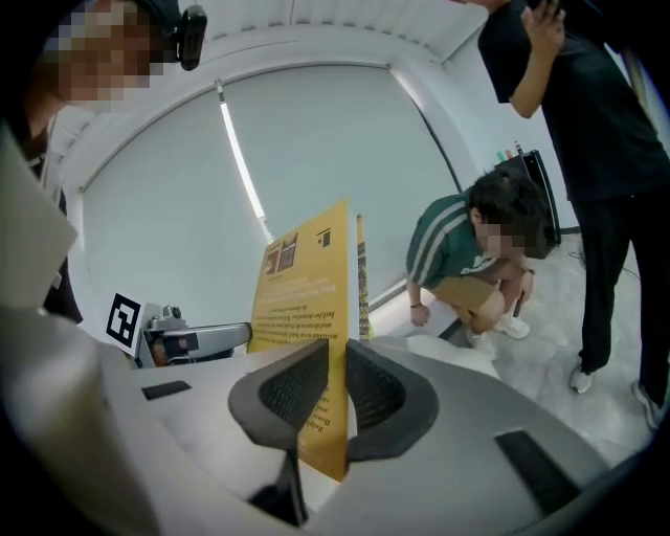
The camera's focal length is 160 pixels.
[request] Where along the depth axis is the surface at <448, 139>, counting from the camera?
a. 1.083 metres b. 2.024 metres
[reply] a.
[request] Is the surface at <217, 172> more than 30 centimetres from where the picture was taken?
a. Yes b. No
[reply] a.
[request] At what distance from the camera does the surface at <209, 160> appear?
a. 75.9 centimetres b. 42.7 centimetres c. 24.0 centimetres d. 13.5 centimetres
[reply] a.
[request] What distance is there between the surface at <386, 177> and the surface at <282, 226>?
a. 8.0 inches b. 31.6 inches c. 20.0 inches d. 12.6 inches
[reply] b.
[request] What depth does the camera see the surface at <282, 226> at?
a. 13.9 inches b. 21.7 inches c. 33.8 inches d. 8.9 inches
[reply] c.
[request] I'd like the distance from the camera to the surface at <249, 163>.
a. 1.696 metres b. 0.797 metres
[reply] b.
